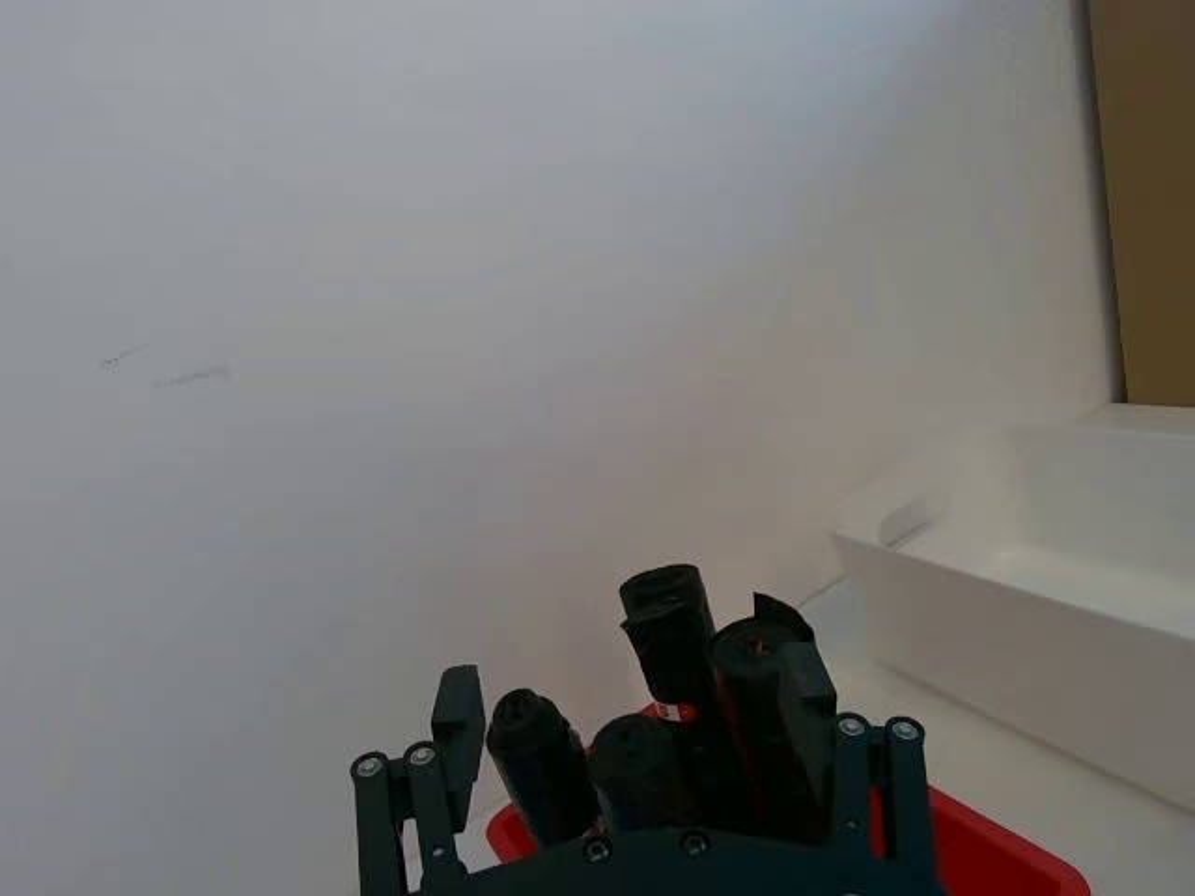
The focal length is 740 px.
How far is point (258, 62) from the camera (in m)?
0.407
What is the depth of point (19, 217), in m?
0.366
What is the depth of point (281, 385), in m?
0.429
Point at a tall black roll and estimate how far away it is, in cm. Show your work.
Position in the image: (536, 751)
Edge pixels: (505, 782), (581, 747)
Size in pixels = sqrt((581 - 505)**2 + (782 - 747)**2) = 84 px
Real size ~ 3.7 cm
Depth = focal length * real size / size in pixels = 740 * 3.7 / 84 = 32.6 cm
